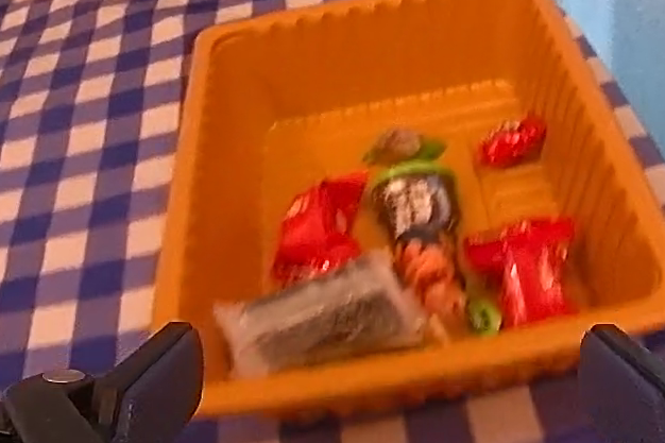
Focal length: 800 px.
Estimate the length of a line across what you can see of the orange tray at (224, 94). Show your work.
Physical size ≈ 21.9 cm
Edge pixels: (160, 248), (636, 151)
Size in the image = √((636 - 160)² + (248 - 151)²) = 486 px
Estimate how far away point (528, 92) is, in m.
0.469
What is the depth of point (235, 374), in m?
0.334
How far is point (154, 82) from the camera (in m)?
0.569
